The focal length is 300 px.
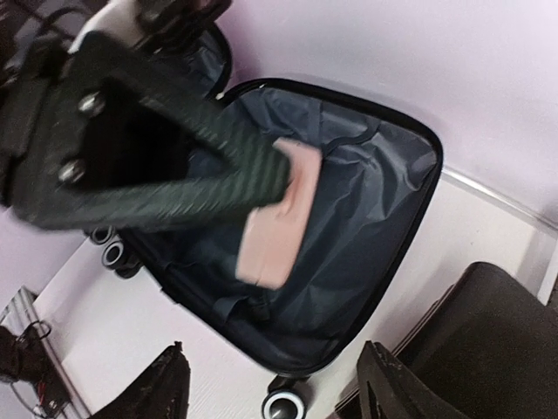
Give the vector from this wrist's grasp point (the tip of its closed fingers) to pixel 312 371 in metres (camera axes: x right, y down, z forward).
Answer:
(0.038, 0.106, 0.169)

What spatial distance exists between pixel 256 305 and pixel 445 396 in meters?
0.270

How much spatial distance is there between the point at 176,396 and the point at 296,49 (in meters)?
0.614

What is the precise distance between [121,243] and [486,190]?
0.668 meters

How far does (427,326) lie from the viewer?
0.740ft

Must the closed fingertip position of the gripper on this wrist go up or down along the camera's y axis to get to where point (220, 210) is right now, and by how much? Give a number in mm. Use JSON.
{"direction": "up", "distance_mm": 51}

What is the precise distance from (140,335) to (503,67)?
2.270 ft

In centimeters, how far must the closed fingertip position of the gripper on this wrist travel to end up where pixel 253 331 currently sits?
24.5

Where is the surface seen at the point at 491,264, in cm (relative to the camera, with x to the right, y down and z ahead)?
(19.9, 4.9, 22.1)

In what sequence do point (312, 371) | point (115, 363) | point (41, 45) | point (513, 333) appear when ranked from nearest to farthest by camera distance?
point (41, 45) → point (513, 333) → point (312, 371) → point (115, 363)

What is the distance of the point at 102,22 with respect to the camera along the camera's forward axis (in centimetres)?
10.4

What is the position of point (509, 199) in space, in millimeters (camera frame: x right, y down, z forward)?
(450, -21, 448)

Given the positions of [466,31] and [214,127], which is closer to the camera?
[214,127]

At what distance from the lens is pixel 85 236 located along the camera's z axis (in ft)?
1.864

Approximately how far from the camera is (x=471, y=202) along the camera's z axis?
1.479ft

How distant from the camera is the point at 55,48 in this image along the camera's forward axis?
7.4 cm

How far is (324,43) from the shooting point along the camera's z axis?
496 mm

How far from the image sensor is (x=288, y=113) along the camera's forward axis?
0.551 m

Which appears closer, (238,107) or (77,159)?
(77,159)

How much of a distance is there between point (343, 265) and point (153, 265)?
0.263 meters

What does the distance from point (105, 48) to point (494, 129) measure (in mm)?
537

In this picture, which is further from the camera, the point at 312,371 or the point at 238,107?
the point at 238,107

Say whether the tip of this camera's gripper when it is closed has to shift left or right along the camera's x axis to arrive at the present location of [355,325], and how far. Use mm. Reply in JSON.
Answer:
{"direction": "right", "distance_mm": 85}

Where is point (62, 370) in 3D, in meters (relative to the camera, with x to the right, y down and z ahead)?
(-0.380, 0.289, 0.395)

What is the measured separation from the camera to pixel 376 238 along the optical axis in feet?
1.420

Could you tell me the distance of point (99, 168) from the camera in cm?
8.4

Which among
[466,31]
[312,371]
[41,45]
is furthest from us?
[466,31]
